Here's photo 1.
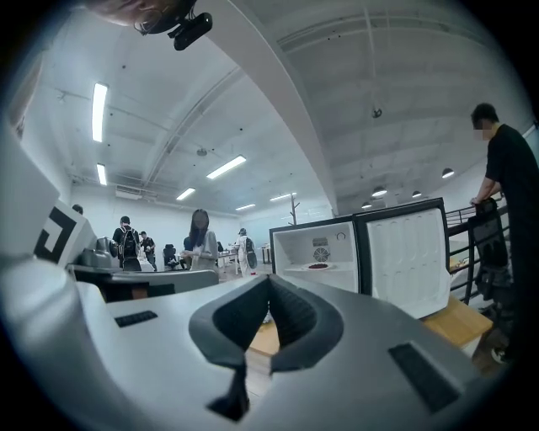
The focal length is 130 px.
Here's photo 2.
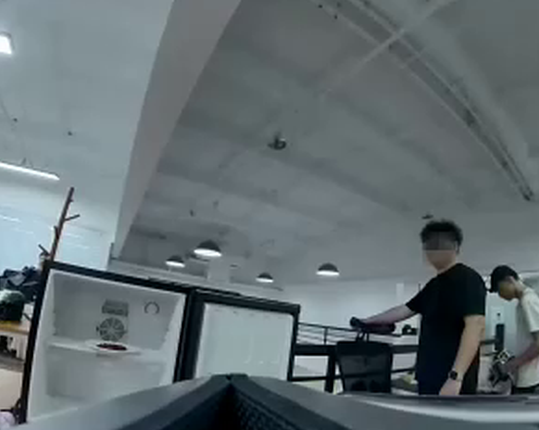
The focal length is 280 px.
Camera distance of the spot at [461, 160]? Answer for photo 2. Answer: 12.5ft
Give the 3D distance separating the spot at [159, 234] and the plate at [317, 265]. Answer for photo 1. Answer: 18.7ft
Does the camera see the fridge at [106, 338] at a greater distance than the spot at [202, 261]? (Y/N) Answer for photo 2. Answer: N
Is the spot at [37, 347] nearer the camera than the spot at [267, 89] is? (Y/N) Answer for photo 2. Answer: Y
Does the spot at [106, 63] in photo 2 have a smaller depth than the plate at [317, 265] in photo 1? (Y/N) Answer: N
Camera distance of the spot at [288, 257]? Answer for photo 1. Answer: 2.3ft
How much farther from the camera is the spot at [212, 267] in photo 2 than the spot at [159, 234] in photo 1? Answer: 5.9ft
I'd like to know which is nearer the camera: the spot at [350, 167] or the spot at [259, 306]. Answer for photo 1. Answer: The spot at [259, 306]
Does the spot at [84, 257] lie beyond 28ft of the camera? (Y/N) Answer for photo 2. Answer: N
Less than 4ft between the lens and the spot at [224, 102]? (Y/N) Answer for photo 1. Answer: N
